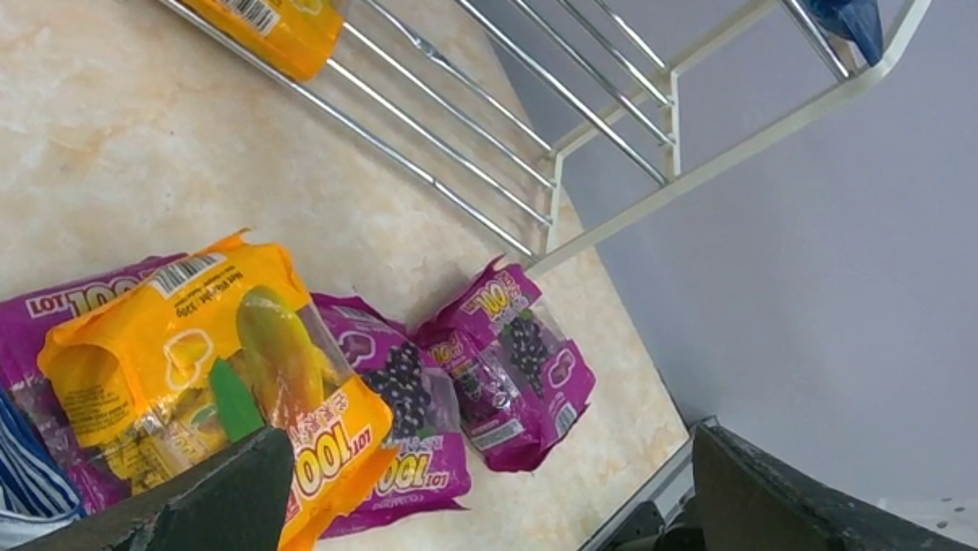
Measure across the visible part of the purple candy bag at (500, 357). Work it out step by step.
Physical span ≈ 14.8 cm
Opposite edges: (460, 297), (556, 443)
Span in pixels = √((556 - 460)² + (443 - 297)²) = 175 px
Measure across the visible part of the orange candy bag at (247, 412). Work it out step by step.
Physical span ≈ 12.8 cm
Opposite edges: (132, 488), (340, 353)
Span in pixels = √((340 - 132)² + (488 - 353)²) = 248 px
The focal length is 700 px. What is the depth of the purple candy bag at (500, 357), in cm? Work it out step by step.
Distance = focal length × physical span / span in pixels = 700 × 14.8 / 175 = 59.2 cm
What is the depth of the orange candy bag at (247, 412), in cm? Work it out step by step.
Distance = focal length × physical span / span in pixels = 700 × 12.8 / 248 = 36.1 cm
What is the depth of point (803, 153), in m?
0.747
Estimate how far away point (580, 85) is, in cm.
88.1
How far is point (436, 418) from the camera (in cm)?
51.0
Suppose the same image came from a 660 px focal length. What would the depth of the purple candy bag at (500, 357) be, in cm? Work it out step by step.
Distance = focal length × physical span / span in pixels = 660 × 14.8 / 175 = 55.8 cm
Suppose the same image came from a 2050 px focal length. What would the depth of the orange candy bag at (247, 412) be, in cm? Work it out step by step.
Distance = focal length × physical span / span in pixels = 2050 × 12.8 / 248 = 105.8 cm
